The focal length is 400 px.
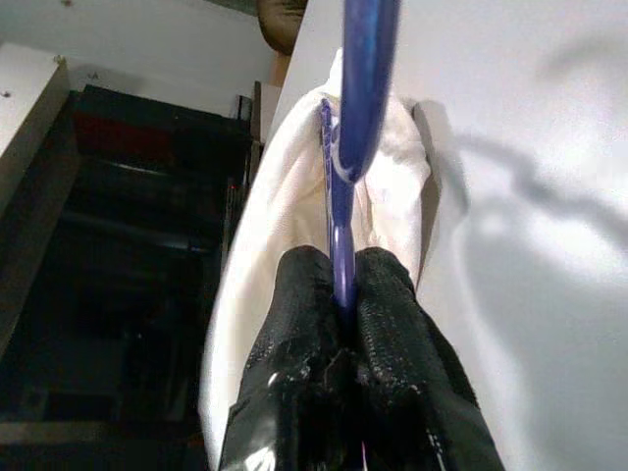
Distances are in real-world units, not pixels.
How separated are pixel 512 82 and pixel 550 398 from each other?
5.01 inches

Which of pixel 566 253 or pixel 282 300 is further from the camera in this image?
pixel 566 253

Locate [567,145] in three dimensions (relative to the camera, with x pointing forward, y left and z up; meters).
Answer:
(0.141, -0.091, 0.030)

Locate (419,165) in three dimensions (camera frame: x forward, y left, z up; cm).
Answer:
(21.3, -5.7, 3.5)

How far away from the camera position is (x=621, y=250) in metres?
0.12

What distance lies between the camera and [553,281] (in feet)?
0.45

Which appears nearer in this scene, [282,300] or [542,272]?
[282,300]

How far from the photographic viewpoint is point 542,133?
0.15 meters

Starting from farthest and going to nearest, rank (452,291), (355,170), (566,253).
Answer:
(452,291) → (566,253) → (355,170)

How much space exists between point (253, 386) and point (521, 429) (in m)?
0.12

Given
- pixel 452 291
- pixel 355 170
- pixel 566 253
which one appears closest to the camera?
pixel 355 170

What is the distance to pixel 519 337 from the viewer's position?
5.78 inches

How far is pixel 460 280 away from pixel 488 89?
0.09m

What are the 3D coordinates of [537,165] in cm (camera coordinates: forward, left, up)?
(15.3, -8.7, 2.5)

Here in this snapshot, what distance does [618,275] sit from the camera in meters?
0.12

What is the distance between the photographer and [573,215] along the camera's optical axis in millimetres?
135

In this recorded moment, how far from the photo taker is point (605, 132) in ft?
0.42

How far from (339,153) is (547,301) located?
0.374 ft

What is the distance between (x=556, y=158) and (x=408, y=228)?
3.21 inches

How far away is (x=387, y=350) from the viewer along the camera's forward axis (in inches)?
2.42

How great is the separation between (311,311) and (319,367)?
1.1cm

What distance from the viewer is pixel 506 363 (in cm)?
15.0
